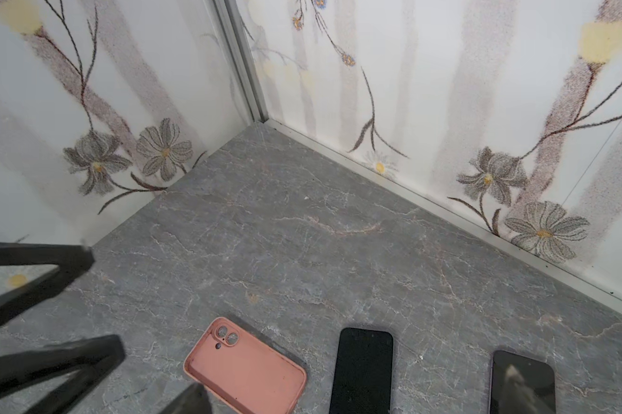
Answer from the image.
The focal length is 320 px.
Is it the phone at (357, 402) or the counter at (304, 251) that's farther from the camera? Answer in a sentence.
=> Of the phone at (357, 402) and the counter at (304, 251), the one farther from the camera is the counter.
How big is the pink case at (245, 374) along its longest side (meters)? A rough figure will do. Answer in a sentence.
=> The overall length of the pink case at (245, 374) works out to 0.15 meters.
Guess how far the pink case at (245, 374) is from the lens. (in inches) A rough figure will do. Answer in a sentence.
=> In camera coordinates, the pink case at (245, 374) has a depth of 16 inches.
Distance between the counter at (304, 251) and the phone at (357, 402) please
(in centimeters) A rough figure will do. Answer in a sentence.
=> Between the counter at (304, 251) and the phone at (357, 402), the distance is 21 centimeters.
